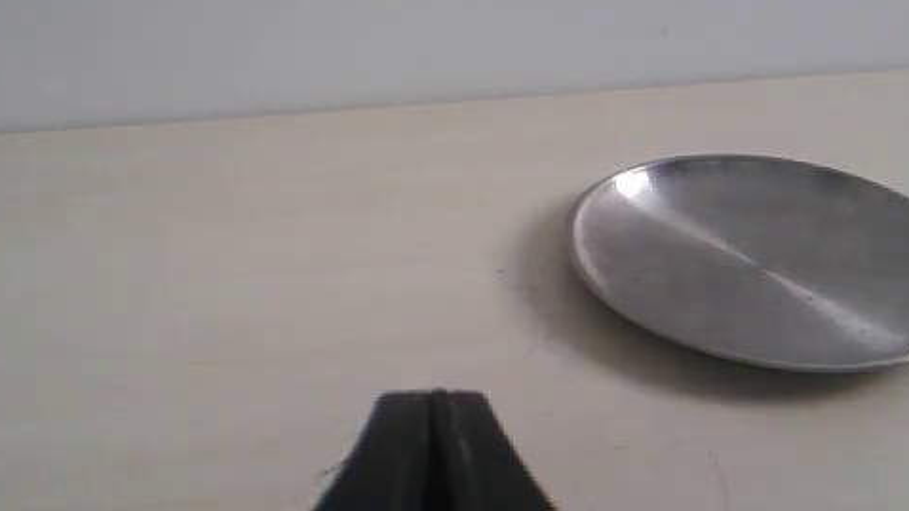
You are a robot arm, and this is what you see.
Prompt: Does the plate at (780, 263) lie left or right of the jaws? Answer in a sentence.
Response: The side of the gripper that the plate is on is the right.

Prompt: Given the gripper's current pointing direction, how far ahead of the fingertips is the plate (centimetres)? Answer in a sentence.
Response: The remaining forward travel before the fingers are even with the plate is 35.8cm.

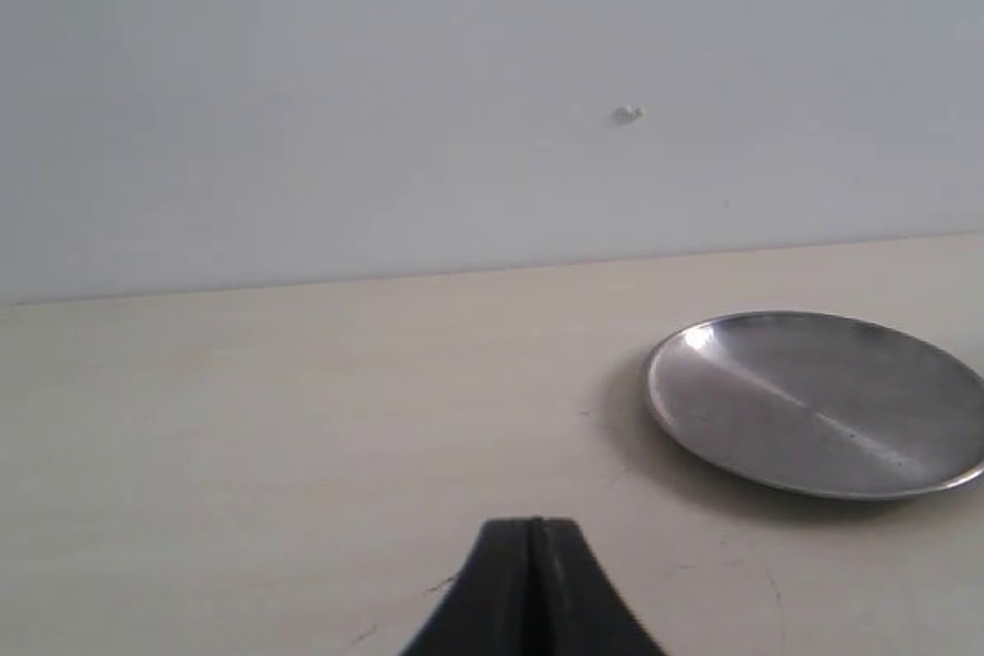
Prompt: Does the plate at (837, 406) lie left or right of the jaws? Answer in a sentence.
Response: The side of the gripper that the plate is on is the right.

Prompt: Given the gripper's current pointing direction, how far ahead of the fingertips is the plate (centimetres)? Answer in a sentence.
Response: The remaining forward travel before the fingers are even with the plate is 35.8cm.

